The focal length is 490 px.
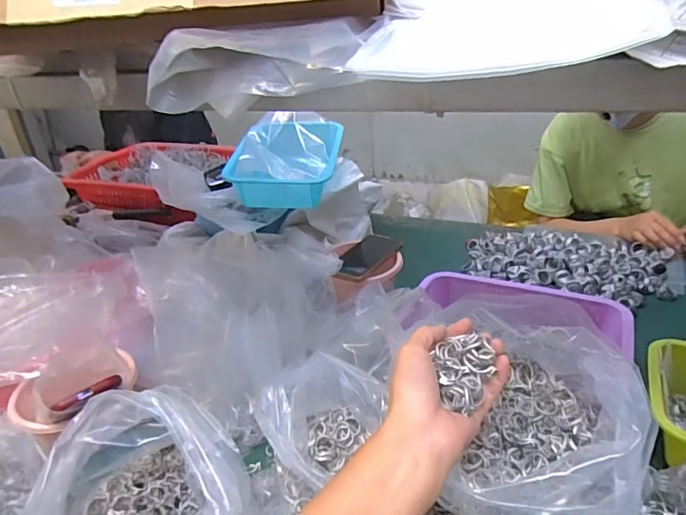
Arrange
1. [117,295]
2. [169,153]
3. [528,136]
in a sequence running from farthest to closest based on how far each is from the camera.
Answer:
[528,136] → [169,153] → [117,295]

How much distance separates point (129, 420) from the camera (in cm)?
47.2

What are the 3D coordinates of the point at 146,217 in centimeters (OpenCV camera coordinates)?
(-44.6, -9.1, 111.2)

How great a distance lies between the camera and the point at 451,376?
36.0cm

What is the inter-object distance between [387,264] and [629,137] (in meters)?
0.649

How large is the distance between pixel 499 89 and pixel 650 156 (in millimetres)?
956

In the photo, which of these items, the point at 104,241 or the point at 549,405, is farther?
the point at 104,241

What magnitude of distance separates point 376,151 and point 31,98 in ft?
5.771

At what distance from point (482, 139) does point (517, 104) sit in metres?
1.705

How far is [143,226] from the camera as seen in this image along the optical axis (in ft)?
3.380

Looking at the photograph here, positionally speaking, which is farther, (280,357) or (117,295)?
(117,295)

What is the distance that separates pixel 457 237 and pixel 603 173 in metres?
0.383

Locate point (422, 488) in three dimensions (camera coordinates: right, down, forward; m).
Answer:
(0.048, 0.140, 0.297)

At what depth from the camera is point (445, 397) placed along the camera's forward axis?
0.350 meters

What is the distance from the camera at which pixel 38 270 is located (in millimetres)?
813

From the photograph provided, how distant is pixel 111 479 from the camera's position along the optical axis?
1.603 ft

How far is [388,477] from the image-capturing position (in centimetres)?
29.2

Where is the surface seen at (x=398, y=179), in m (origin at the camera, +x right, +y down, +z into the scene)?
(0.249, -0.347, 2.178)

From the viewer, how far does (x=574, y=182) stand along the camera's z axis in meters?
1.176

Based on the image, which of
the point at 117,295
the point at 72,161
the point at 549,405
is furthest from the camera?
the point at 72,161

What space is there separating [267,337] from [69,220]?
0.666 meters

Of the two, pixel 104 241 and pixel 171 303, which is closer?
pixel 171 303

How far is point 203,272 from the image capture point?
33.00 inches
